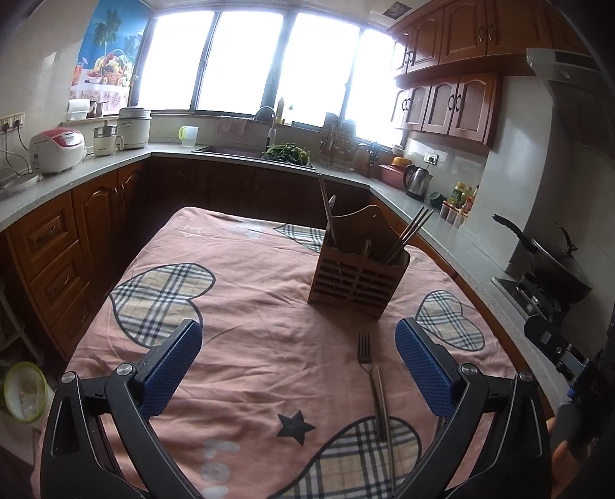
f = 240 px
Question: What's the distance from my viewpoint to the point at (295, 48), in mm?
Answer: I'd say 1521 mm.

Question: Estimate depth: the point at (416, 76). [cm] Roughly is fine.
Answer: 116 cm or so.

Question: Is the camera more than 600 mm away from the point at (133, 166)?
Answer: yes

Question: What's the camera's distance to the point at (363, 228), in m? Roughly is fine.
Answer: Roughly 0.40 m from the viewpoint.

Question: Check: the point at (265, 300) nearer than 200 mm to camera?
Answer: no

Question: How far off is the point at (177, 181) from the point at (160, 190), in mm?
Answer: About 138 mm, straight-line.

